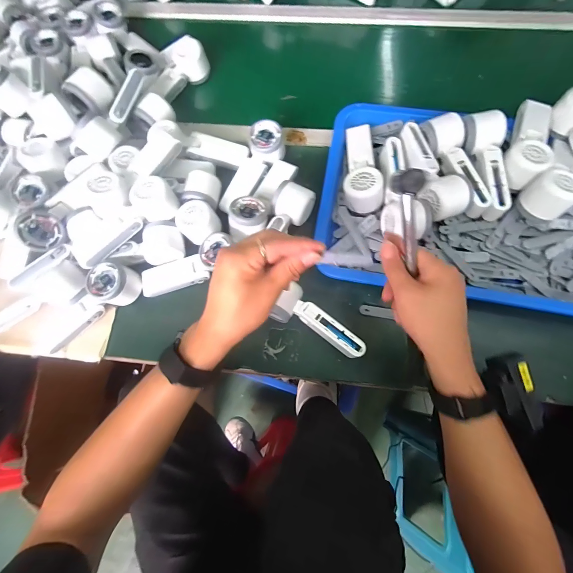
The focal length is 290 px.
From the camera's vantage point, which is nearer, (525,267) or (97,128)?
(525,267)

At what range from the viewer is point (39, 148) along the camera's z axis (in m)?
0.491

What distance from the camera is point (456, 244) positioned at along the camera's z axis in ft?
1.453

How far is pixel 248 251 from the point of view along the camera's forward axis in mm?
267

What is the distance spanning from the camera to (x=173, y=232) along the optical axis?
1.491ft

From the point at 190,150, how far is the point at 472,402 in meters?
0.541

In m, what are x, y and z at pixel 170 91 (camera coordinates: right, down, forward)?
(-0.228, -0.383, 0.577)

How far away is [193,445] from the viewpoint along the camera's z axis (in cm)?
59.2

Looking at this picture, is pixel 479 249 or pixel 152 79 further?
pixel 152 79

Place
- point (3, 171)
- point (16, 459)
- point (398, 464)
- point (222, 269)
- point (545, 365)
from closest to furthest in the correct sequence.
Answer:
point (222, 269) < point (545, 365) < point (3, 171) < point (16, 459) < point (398, 464)

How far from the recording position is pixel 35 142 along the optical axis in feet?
1.601

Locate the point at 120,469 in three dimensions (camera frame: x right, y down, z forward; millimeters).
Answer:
(-164, 180, 290)

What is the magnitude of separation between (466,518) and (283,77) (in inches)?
39.27

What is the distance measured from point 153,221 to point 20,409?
2.044 feet

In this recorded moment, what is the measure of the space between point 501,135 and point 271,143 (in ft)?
1.157

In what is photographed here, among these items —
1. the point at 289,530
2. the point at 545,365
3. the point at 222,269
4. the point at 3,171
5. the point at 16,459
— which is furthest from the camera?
the point at 16,459

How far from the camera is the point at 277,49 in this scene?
0.803m

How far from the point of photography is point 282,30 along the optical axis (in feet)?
2.624

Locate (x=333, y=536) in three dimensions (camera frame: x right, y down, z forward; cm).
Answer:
(7.2, 38.7, 45.5)

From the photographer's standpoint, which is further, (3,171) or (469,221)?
(3,171)

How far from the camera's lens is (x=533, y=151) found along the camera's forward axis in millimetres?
418

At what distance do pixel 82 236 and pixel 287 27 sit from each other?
2.671 ft

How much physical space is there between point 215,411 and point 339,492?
77.4cm
